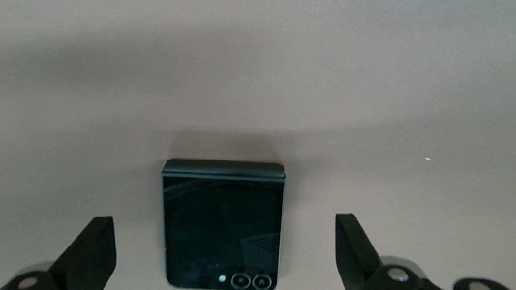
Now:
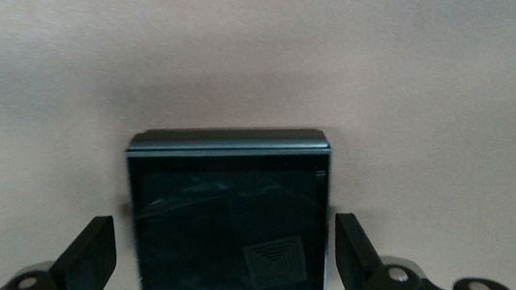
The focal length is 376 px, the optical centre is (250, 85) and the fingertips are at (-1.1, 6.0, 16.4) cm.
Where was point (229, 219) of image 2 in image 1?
[222, 216]
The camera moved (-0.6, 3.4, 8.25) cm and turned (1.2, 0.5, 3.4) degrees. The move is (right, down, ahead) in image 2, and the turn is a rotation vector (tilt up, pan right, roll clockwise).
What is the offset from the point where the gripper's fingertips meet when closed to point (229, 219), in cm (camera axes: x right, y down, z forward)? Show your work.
Same point in image 1: (222, 216)
Lens distortion: small
Without the rotation = (222, 216) rotated by (-1.2, -0.5, -3.4) degrees = (227, 227)
Parallax in y = 227 - 219 = 8 px, too small to triangulate
Estimated depth ≈ 13.3 cm
Right of the camera = (x - centre x) × depth / focal length = (229 - 250) × 13.3 / 376 = -0.7 cm
Down from the camera = (y - centre y) × depth / focal length = (219 - 85) × 13.3 / 376 = 4.7 cm
From the fingertips = (right, down, depth) - fingertips = (-0.7, 4.7, 13.3) - (-1.1, 6.0, 16.4) = (0.4, -1.3, -3.1) cm
Between the fingers? maybe
